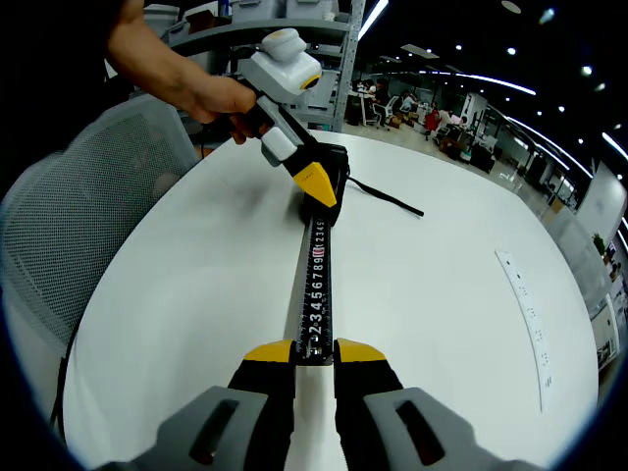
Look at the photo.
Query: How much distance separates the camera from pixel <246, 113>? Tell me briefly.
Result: 7.1 inches.
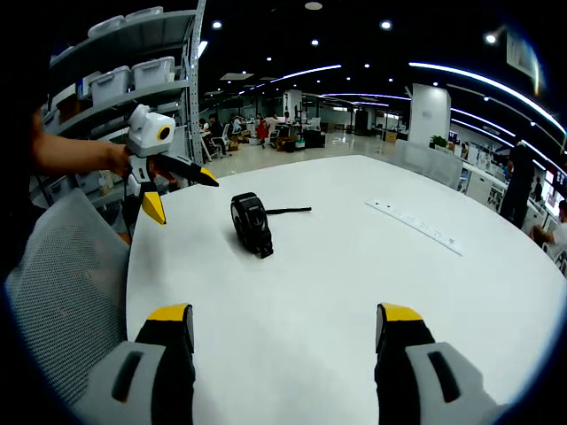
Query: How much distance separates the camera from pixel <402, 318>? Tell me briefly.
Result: 2.5 inches.
